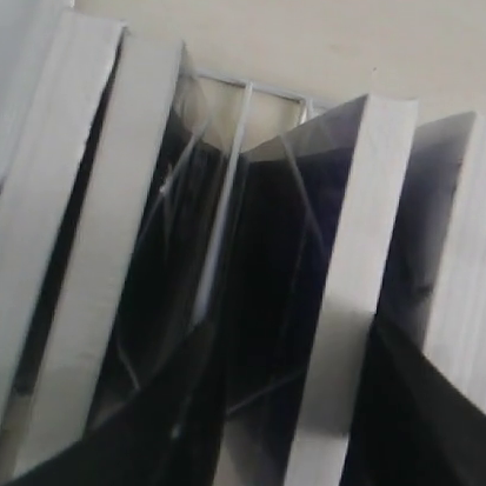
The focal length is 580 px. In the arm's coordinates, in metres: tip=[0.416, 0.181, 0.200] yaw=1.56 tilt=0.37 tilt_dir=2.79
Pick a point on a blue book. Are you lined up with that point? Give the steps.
Blue book: pixel (357, 252)
Where the gripper would land: (299, 364)
Offset right in the image ≈ 0.012 m
Offset up in the image ≈ 0.023 m
Image right, in the arm's axes = (cos(yaw), sin(yaw)) = (cos(1.56), sin(1.56)) = (0.011, 1.000)
Image up, in the arm's axes = (-sin(yaw), cos(yaw)) = (-1.000, 0.011)
Move = offset right · image right + offset up · image up = 0.012 · (0.011, 1.000) + 0.023 · (-1.000, 0.011) = (-0.023, 0.012) m
Target = tip + move = (0.416, 0.181) + (-0.023, 0.012) = (0.393, 0.193) m
Distance to move = √((-0.023)² + 0.012²) = 0.026 m
Lined up (within 0.02 m)? 0.026 ≥ 0.02, so no
